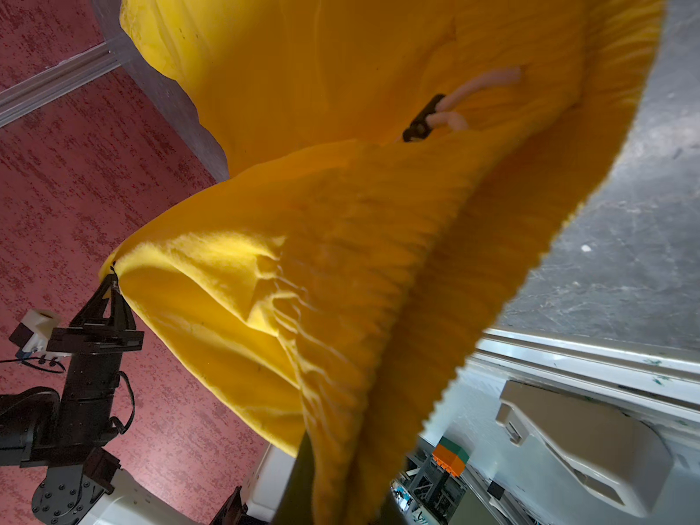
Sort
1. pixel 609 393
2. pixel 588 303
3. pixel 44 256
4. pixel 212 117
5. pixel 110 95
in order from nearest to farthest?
pixel 588 303, pixel 609 393, pixel 212 117, pixel 44 256, pixel 110 95

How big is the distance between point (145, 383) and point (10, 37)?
27.06 inches

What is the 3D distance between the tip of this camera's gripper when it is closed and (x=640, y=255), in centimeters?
18.5

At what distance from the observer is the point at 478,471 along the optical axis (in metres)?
0.743

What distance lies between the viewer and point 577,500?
17.11 inches

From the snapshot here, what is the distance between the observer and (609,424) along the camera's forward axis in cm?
25.0

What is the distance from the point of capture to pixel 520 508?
0.686 meters

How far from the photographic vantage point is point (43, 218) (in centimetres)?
59.7

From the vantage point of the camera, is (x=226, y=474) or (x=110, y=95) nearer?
(x=110, y=95)

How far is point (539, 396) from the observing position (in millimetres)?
303

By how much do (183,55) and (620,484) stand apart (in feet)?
1.811

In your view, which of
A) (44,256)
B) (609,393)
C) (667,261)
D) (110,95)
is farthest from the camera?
(110,95)

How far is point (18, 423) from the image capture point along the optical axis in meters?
0.331

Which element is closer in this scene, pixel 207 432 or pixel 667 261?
pixel 667 261

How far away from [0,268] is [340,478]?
87.6 cm

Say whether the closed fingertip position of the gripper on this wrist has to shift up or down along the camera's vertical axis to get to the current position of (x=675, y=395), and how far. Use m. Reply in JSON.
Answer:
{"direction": "down", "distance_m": 0.034}

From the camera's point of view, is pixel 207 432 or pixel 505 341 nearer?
pixel 505 341

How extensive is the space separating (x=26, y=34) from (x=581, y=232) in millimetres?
893

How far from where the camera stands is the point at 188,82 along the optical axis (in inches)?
13.92

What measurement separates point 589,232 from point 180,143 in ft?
2.749

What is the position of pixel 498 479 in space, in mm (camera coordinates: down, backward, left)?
(428, -654, -313)

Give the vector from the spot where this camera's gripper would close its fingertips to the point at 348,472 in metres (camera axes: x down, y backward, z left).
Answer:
(-0.004, 0.027, -0.006)

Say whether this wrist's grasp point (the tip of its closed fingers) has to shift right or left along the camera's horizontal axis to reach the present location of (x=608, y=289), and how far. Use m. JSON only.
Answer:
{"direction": "right", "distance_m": 0.167}

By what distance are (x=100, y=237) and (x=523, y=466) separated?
0.937m

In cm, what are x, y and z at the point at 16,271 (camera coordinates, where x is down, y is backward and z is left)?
(1.7, -57.5, 70.0)

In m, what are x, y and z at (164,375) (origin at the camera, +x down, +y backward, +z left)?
(0.252, -0.687, 0.446)

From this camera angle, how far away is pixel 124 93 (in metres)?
0.673
